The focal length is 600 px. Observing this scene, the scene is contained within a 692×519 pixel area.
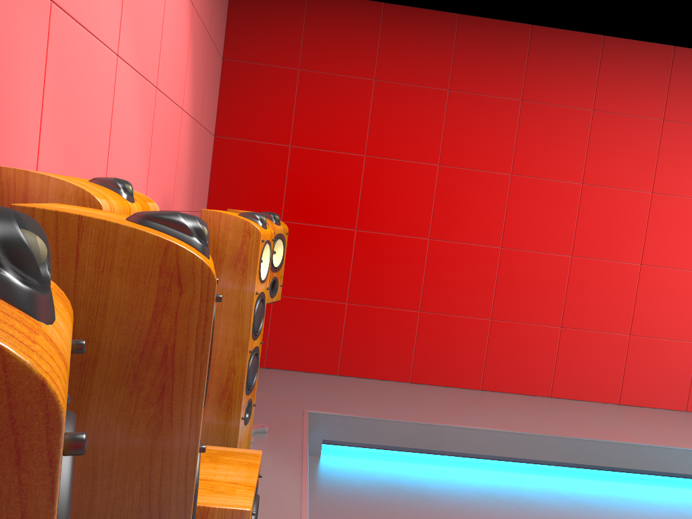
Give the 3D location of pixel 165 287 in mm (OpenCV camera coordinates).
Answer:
(-211, 33, 702)

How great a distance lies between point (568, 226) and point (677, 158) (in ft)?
2.91

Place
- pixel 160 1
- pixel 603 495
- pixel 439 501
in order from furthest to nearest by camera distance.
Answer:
pixel 603 495
pixel 439 501
pixel 160 1

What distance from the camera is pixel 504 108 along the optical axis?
402 cm

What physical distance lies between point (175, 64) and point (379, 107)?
64.1 inches

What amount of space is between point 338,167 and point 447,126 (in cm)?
77

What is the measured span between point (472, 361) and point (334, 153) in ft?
5.60

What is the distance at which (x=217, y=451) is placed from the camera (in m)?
1.73

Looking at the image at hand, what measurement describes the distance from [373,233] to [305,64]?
1.19 meters

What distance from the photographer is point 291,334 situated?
4050mm

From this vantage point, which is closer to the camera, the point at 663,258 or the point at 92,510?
the point at 92,510

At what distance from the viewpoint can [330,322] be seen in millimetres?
4058

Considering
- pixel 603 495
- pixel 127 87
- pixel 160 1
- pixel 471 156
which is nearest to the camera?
pixel 127 87

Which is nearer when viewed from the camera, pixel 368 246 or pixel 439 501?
pixel 439 501

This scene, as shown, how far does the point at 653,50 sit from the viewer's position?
160 inches

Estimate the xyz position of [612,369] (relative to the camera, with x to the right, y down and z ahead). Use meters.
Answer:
(1.87, 0.77, 4.21)

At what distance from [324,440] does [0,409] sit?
3436 millimetres

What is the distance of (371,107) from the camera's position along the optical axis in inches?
156

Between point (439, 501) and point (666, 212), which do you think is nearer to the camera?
point (439, 501)

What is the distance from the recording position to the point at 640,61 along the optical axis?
4.06m

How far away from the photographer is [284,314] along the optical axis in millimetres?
4036

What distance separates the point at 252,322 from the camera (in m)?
2.17

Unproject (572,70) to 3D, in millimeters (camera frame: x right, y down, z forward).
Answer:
(1526, -1271, 4034)
